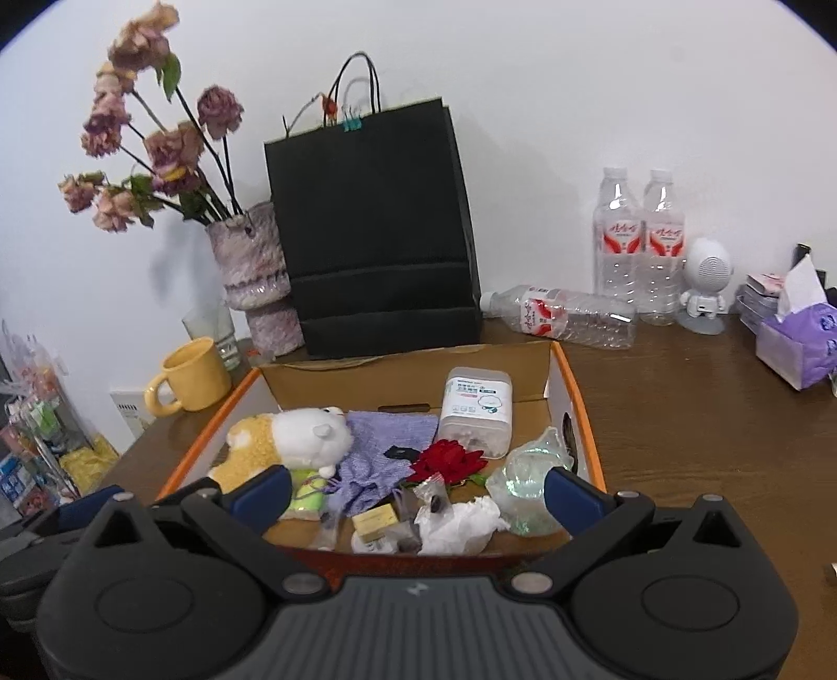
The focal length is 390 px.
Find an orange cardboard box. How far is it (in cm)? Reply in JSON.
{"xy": [578, 402], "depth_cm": 27.8}
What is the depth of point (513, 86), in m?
0.408
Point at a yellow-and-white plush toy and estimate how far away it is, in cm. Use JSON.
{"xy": [285, 438], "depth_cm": 31.4}
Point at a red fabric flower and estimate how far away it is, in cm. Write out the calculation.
Location: (447, 460)
Edges: (411, 463), (488, 462)
Span in the image = √((488 - 411)² + (463 - 462)²) = 77 px
True span ≈ 6.4 cm
Distance from the camera = focal length × true span / span in the image = 390 × 6.4 / 77 = 32.4 cm
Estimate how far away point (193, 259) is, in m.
0.676
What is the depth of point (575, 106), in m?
0.403
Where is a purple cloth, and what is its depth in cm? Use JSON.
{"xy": [385, 444], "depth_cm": 37.5}
